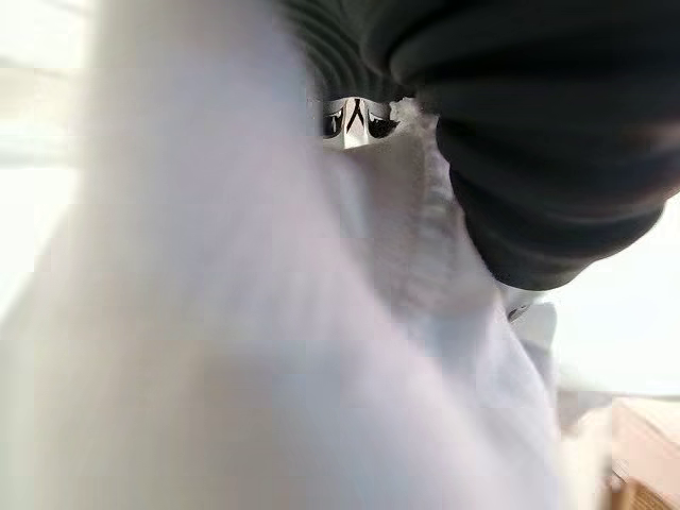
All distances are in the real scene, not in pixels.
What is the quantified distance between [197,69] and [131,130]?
2.0cm

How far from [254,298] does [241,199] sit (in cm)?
2.2

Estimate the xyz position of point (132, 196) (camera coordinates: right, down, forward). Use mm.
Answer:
(-47, -17, 73)

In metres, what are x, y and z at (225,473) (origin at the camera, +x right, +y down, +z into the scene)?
(-0.021, 0.034, 0.056)

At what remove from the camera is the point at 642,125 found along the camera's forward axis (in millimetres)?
42

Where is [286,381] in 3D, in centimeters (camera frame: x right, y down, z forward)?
(-1.1, 2.0, 6.1)

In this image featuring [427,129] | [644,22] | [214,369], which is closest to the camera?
[644,22]

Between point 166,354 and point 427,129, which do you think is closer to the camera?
point 166,354

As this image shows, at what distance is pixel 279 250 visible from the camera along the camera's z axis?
7.0 cm

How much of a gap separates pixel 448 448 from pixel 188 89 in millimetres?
96

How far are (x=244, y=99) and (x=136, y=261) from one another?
0.143 ft

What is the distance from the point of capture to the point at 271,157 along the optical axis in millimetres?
75

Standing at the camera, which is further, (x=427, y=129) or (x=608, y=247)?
(x=427, y=129)

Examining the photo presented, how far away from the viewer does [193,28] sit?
7.5cm

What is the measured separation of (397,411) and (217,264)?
4.7 cm

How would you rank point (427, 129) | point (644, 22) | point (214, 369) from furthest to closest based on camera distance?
point (427, 129) → point (214, 369) → point (644, 22)

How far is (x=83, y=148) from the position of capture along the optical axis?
0.077 metres

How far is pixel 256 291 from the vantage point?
6.7 centimetres

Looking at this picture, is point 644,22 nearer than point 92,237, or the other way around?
point 644,22

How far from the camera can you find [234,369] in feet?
0.200

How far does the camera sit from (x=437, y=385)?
0.075 meters

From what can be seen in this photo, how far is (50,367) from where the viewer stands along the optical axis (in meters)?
0.071

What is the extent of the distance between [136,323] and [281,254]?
0.107 ft
